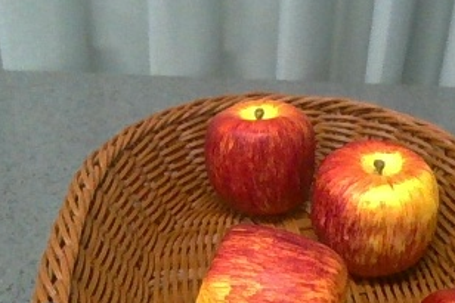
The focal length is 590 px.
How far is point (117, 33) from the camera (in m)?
0.69
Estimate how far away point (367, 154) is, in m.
0.32
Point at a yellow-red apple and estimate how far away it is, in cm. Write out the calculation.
Pixel: (374, 195)
Edges: (374, 141), (374, 275)
Apparent size = 275 − 141 = 134 px
Real size ≈ 7.4 cm
Distance from the camera = focal length × real size ÷ apparent size = 590 × 7.4 ÷ 134 = 32.6 cm
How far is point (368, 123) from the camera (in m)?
0.41
